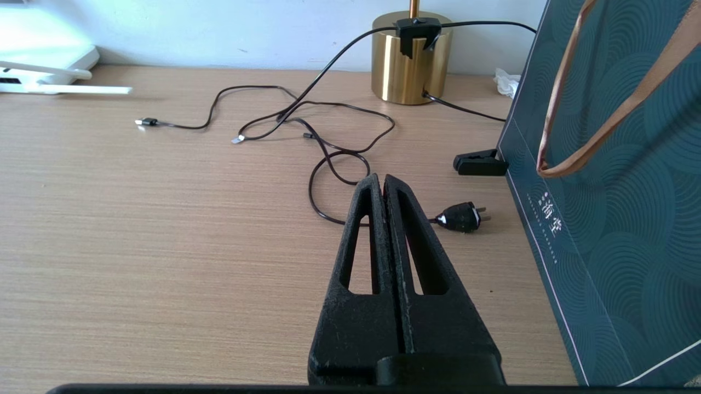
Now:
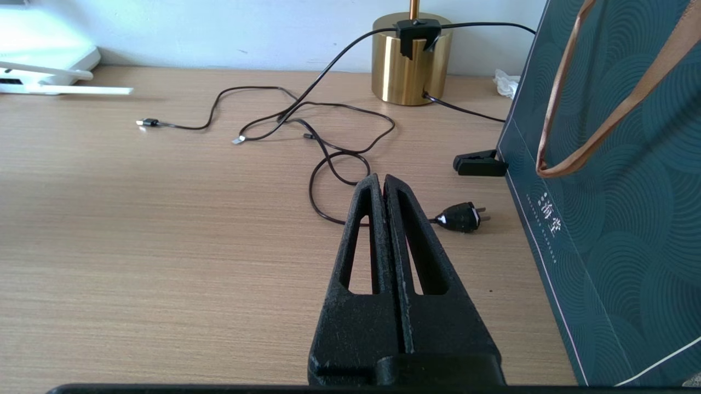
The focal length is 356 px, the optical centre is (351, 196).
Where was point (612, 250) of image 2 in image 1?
[613, 251]
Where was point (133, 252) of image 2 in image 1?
[132, 252]
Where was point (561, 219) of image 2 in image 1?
[562, 219]
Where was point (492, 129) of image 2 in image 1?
[492, 128]
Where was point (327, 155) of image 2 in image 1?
[327, 155]
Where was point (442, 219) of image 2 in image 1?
[442, 219]
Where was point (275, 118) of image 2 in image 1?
[274, 117]
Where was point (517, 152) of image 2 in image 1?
[518, 151]
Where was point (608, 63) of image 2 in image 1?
[610, 62]
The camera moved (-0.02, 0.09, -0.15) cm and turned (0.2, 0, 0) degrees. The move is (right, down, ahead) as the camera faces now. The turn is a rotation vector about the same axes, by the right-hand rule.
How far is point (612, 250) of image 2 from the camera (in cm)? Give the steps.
Match in image 1: (613, 251)
Lens distortion: small
With the camera's turn undone = (613, 251) rotated by (-0.2, 0, 0) degrees = (613, 252)
Disparity in y = 252 − 250 = 2 px, too small to triangulate
Estimated depth ≈ 24.9 cm
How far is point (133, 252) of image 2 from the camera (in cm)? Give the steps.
Match in image 1: (132, 252)
Lens distortion: small
With the camera's turn undone = (132, 252) rotated by (-0.2, 0, 0) degrees = (132, 253)
Disparity in x = 132 − 133 = -1 px, too small to triangulate
Estimated depth ≈ 36.3 cm
